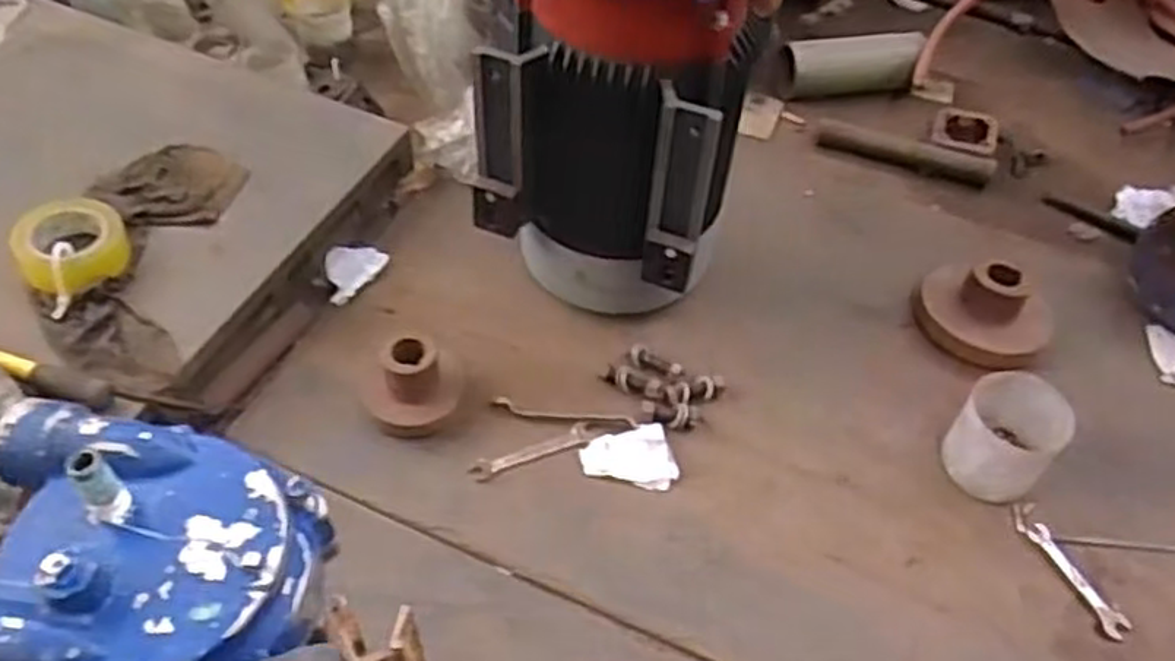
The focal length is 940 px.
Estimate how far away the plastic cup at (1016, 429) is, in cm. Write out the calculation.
Edges: (1049, 382), (961, 489)
Actual size parallel to the image plane ≈ 15.6 cm
Apparent size = √((1049 − 961)² + (489 − 382)²) = 139 px
Depth = focal length × actual size ÷ apparent size = 940 × 15.6 ÷ 139 = 105.5 cm
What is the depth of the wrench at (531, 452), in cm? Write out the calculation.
Edges: (470, 475), (588, 431)
Actual size parallel to the image plane ≈ 14.3 cm
Apparent size = √((588 − 470)² + (475 − 431)²) = 126 px
Depth = focal length × actual size ÷ apparent size = 940 × 14.3 ÷ 126 = 106.7 cm
